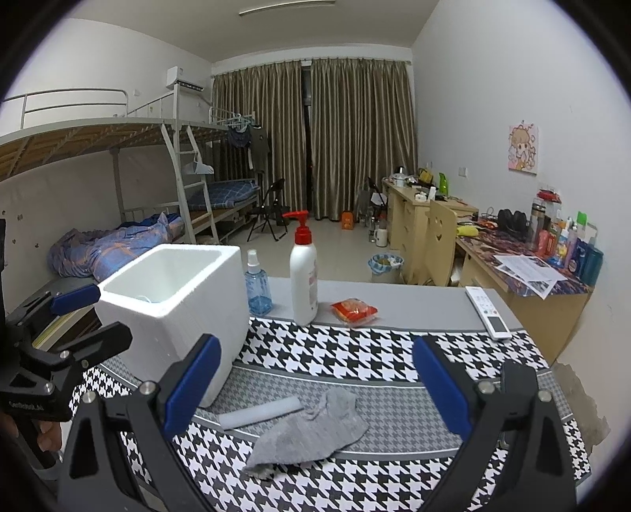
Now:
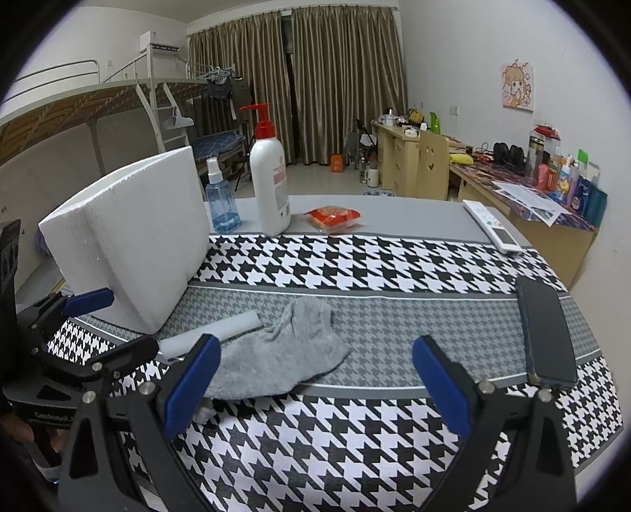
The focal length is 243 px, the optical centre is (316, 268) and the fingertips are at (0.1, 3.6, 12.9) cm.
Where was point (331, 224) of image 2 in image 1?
[353, 319]
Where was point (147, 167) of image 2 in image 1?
[208, 276]
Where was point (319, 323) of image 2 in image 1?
[347, 408]
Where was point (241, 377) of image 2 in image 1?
[296, 449]
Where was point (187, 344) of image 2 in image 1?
[242, 419]
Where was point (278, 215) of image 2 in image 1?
[309, 309]
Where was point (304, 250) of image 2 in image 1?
[331, 342]
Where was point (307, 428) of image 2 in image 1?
[338, 480]
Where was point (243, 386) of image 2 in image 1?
[298, 455]
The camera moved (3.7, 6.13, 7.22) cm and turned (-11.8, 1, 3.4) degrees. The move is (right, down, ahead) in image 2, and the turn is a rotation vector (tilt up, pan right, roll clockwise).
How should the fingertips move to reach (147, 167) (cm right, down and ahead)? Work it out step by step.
Match in image 1: (208, 276)
Lens distortion: too large to triangulate
Estimated depth ~ 17.7 cm
Right of the camera ~ -16.3 cm
Down from the camera ~ -9.8 cm
Offset = (right, down, depth) - fingertips = (-16.3, -9.8, 17.7) - (0.1, 3.6, 12.9) = (-16.4, -13.4, 4.8) cm
Between the fingers? no
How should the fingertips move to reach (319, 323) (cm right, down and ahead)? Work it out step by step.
Match in image 1: (347, 408)
Lens distortion: too large to triangulate
Estimated depth ~ 20.8 cm
Right of the camera = (x - centre x) * depth / focal length = (319 - 316) * 20.8 / 243 = 0.3 cm
Down from the camera = (y - centre y) * depth / focal length = (323 - 268) * 20.8 / 243 = 4.7 cm
Offset = (right, down, depth) - fingertips = (0.3, 4.7, 20.8) - (0.1, 3.6, 12.9) = (0.2, 1.1, 7.9) cm
Between the fingers? no
